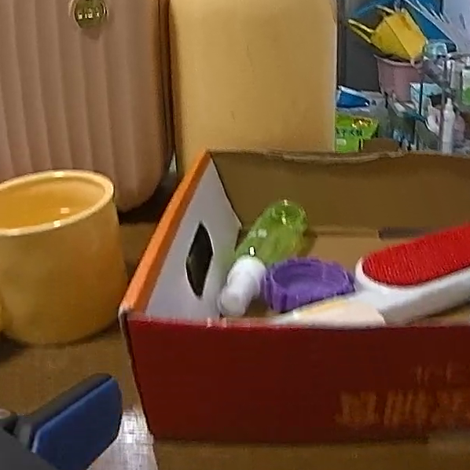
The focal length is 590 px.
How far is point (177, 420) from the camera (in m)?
0.250
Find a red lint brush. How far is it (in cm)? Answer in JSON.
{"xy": [438, 261], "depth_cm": 35.9}
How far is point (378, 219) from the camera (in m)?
0.451
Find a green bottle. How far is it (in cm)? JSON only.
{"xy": [273, 229], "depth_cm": 40.2}
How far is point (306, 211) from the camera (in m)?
0.449
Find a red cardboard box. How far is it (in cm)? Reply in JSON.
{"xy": [391, 387], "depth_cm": 24.0}
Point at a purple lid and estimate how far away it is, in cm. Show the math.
Location: (305, 280)
Edge pixels: (260, 294), (346, 269)
Span in the image = √((346 - 260)² + (294 - 269)²) = 90 px
True span ≈ 5.5 cm
Distance from the camera = focal length · true span / span in the image = 590 · 5.5 / 90 = 36.1 cm
